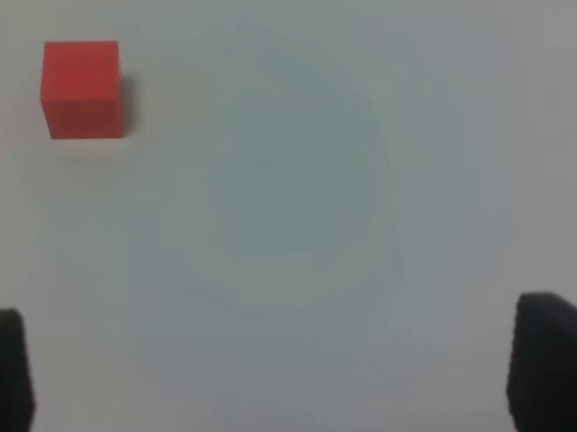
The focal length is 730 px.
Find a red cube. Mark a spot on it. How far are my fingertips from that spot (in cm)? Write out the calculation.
Where the fingertips would meet: pixel (255, 332), depth ≈ 12.0 cm
Red cube: pixel (83, 72), depth ≈ 39.3 cm
Forward = object depth - fingertip depth = 39.3 - 12.0 = 27.3 cm
Right of the fingertips ≈ -8.7 cm
Down from the fingertips ≈ -7.3 cm
Distance = √(forward² + right² + down²) = √(27.3² + (-8.7)² + (-7.3)²) = 29.6 cm
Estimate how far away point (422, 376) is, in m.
0.355
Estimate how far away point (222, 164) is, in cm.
41.4
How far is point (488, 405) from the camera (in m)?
0.350
